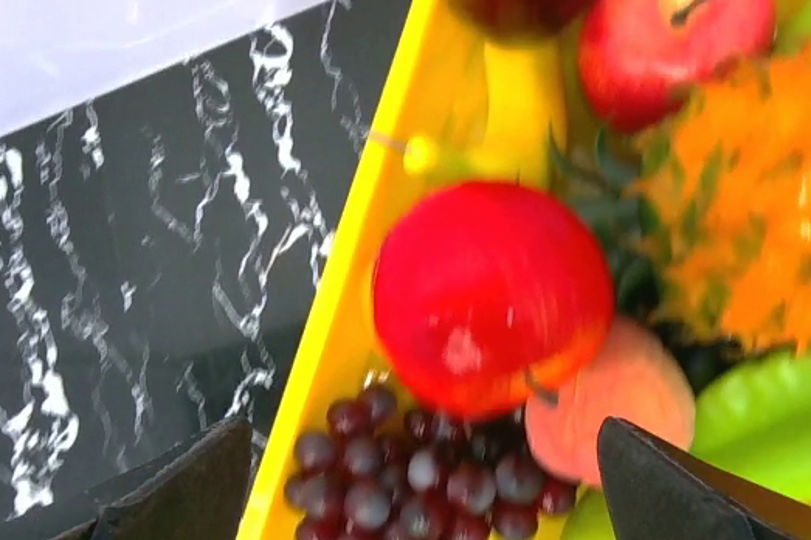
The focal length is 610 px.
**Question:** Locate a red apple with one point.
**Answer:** [672, 38]

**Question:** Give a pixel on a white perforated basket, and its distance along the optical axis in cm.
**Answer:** I can't spot any white perforated basket.

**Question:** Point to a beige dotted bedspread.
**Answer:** This photo doesn't show any beige dotted bedspread.

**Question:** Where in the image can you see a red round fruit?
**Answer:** [493, 294]

